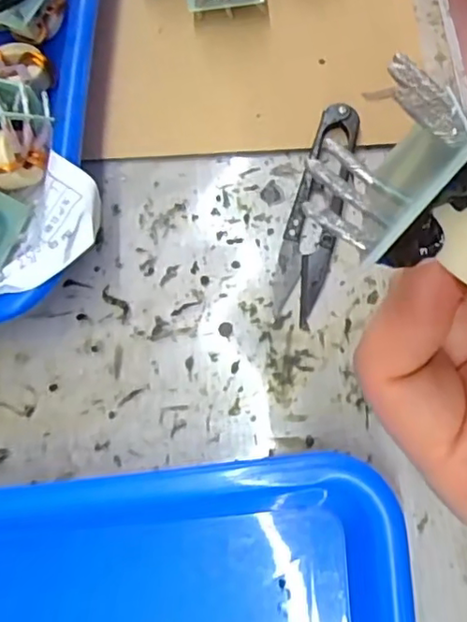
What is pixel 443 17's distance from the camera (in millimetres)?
287

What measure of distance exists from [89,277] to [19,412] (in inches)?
2.39

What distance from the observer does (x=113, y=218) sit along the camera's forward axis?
0.935 feet

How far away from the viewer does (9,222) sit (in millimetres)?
268

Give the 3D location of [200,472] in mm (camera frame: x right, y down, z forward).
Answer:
(-10, 56, 234)

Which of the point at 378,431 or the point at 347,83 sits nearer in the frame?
the point at 378,431

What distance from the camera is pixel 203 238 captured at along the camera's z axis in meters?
0.279

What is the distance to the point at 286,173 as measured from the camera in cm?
28.0

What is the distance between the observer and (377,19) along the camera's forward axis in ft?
0.940

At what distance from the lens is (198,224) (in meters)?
0.280

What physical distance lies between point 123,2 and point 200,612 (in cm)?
28.3

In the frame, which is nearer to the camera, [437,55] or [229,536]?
[229,536]

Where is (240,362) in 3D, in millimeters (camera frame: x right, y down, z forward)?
(5, 20, 266)

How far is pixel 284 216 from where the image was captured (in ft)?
0.906

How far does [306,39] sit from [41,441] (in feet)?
0.724

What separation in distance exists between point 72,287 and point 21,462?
7.2cm

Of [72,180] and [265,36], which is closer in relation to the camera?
[72,180]

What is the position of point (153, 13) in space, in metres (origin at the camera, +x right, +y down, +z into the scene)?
(-0.042, -0.157, 0.299)

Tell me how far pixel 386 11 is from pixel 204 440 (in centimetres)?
23.1

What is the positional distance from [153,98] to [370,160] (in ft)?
0.368

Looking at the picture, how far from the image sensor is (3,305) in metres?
0.253
